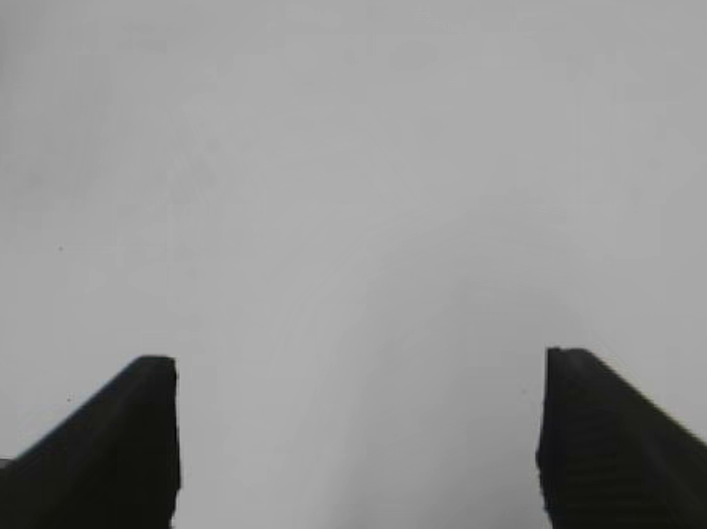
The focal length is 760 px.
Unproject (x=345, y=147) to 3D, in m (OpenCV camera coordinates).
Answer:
(-0.005, -0.068, 0.446)

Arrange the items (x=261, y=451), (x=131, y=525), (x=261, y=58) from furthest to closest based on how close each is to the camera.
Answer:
(x=261, y=58) → (x=261, y=451) → (x=131, y=525)

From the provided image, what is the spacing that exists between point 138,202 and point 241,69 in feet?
0.376

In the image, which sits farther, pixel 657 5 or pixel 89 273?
pixel 657 5

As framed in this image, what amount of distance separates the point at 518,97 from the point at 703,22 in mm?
148

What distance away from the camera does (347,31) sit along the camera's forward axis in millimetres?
498

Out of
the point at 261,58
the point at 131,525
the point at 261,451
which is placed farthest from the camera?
the point at 261,58

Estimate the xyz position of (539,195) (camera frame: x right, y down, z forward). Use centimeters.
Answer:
(10.4, -3.9, 42.8)

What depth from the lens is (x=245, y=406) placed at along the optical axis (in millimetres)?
360

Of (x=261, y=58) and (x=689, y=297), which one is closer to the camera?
(x=689, y=297)

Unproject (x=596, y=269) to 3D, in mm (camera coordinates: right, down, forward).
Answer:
(128, 2, 402)

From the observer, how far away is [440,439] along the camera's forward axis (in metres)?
0.352

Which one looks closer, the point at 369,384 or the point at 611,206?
the point at 369,384

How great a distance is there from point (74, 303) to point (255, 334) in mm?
93

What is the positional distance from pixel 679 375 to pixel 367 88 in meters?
0.243

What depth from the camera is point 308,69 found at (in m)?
0.480

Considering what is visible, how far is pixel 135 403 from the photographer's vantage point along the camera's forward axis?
100 mm

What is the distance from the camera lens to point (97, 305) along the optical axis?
388 mm

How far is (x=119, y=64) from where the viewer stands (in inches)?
18.88

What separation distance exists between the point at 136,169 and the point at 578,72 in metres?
0.276

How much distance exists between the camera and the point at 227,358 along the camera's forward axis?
37.3 centimetres

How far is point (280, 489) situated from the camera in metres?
0.340

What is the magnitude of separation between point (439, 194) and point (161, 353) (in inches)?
6.76
